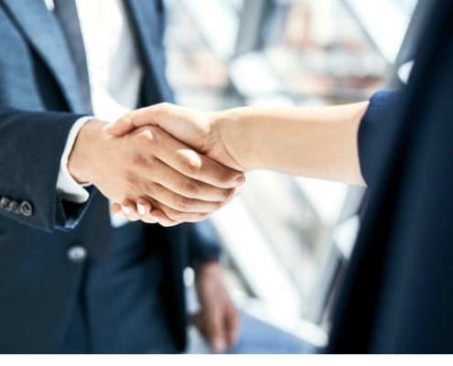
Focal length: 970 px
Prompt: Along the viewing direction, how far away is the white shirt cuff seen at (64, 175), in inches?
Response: 43.1 inches

